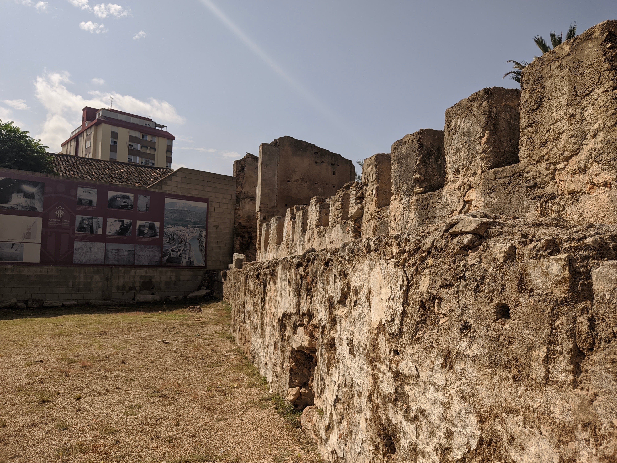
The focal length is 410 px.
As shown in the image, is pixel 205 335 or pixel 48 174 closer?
pixel 205 335

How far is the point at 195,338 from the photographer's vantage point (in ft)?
29.2

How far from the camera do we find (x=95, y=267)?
14.7m

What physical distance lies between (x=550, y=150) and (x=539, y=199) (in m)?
0.33

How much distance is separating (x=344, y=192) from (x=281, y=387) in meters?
2.95

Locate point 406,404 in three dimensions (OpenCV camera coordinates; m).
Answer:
(0.55, 0.97, 2.29)

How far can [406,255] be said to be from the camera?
241 centimetres

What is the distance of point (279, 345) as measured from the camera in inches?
197

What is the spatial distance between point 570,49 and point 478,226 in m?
1.51

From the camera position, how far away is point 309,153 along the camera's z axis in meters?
12.5

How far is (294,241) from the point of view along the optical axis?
8.29 m

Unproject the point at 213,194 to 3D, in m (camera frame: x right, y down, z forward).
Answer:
(-4.13, -1.62, 17.88)

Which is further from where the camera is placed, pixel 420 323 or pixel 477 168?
pixel 477 168

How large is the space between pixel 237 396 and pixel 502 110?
4282 millimetres

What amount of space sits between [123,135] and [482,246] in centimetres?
4278

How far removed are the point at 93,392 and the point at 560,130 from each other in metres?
5.72

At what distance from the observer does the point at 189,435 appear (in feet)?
13.2

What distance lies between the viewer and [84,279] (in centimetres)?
1446

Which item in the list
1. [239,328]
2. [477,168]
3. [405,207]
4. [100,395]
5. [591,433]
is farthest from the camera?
[239,328]

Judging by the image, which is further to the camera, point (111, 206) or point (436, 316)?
point (111, 206)

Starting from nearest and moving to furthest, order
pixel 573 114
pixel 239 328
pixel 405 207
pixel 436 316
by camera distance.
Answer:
1. pixel 436 316
2. pixel 573 114
3. pixel 405 207
4. pixel 239 328

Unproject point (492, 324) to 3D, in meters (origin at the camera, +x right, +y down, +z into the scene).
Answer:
(0.79, 0.40, 1.76)

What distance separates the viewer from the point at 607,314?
4.54ft
